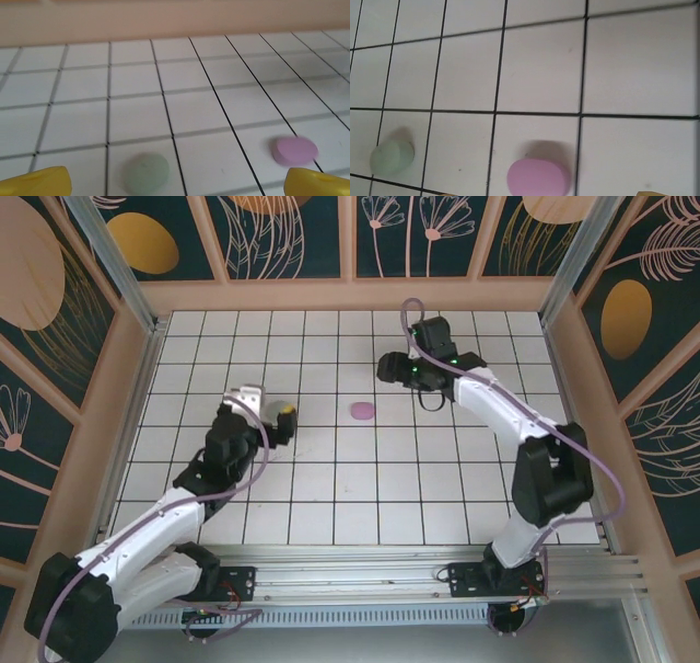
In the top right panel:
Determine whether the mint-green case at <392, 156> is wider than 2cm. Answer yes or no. yes
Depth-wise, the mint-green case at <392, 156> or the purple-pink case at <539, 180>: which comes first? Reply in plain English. the purple-pink case
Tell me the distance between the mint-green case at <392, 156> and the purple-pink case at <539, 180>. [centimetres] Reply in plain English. Roughly 20.3cm.
